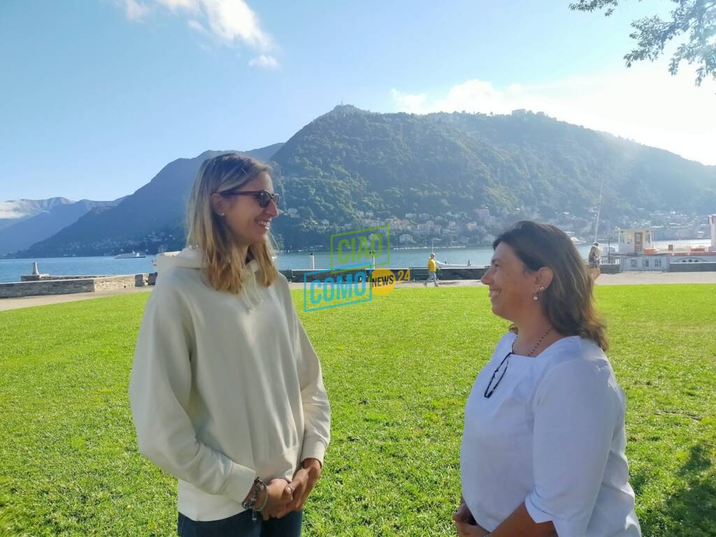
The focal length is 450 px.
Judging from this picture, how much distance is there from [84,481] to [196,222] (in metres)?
3.16

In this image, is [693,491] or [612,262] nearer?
[693,491]

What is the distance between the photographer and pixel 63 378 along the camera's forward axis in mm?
6570

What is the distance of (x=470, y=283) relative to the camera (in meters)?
19.8

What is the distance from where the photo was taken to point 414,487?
3.31 metres

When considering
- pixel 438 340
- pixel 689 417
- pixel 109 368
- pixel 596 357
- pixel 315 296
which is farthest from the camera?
pixel 315 296

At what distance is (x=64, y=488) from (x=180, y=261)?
10.3 feet

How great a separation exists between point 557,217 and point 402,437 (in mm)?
81533

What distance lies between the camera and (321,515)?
120 inches

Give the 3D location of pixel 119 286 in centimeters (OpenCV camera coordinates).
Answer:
(-1229, 92, 2298)

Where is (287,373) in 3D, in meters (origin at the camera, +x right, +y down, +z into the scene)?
(-0.28, 0.42, 1.78)

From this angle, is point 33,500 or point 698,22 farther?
point 698,22

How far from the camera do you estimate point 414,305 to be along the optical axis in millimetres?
12883

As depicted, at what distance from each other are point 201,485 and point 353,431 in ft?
10.1

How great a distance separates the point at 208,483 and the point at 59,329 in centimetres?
1138

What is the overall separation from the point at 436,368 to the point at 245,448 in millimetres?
5114

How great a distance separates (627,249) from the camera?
32.5m

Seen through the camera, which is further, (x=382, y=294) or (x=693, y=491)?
(x=382, y=294)

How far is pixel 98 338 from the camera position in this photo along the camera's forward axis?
9.38 meters

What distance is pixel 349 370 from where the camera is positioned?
642 centimetres

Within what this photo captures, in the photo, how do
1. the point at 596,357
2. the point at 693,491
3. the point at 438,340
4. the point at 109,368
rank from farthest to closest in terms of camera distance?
the point at 438,340
the point at 109,368
the point at 693,491
the point at 596,357

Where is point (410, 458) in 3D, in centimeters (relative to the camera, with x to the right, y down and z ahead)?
(44, 160, 376)

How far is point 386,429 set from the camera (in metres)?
4.35
